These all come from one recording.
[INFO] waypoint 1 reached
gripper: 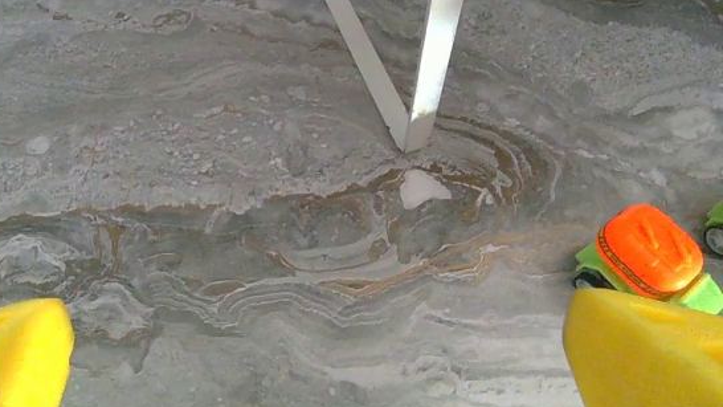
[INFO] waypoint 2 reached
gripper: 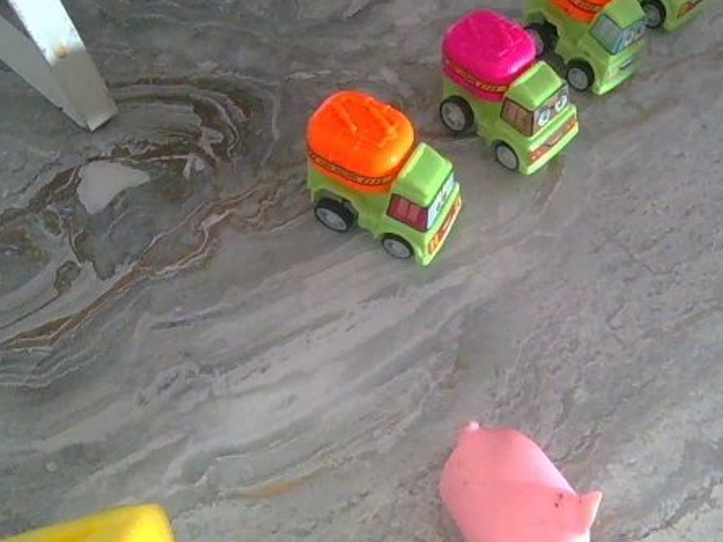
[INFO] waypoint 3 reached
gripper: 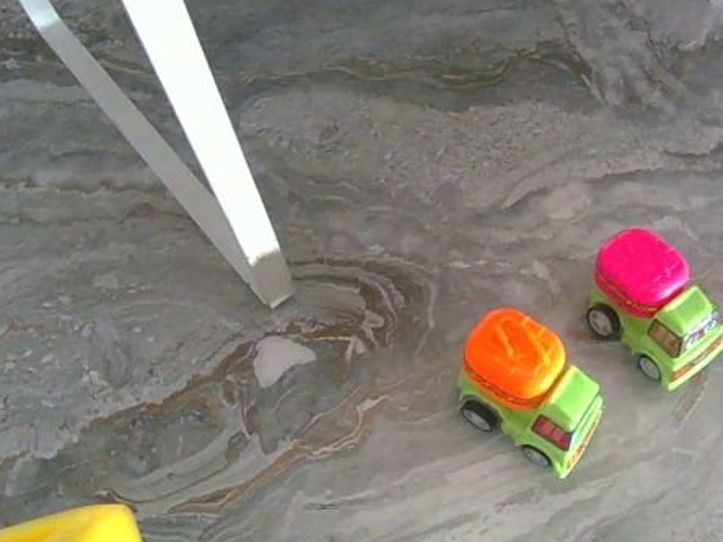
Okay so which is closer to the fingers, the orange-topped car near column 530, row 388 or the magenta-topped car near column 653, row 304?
The orange-topped car.
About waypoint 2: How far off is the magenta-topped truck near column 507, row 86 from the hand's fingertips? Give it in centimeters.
15.5 cm.
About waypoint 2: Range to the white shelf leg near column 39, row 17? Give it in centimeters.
16.9 cm.
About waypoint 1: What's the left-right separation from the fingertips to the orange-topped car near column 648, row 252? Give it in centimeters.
Right 11.4 cm.
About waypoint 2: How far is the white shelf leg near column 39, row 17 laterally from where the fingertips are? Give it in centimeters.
Left 11.1 cm.
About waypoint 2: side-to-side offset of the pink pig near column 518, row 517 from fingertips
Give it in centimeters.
Right 1.6 cm.
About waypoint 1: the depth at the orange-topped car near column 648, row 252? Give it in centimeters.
17.4 cm.
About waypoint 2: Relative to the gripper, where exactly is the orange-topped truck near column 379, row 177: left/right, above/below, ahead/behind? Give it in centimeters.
Left 2.1 cm, up 2.3 cm, forward 11.1 cm.
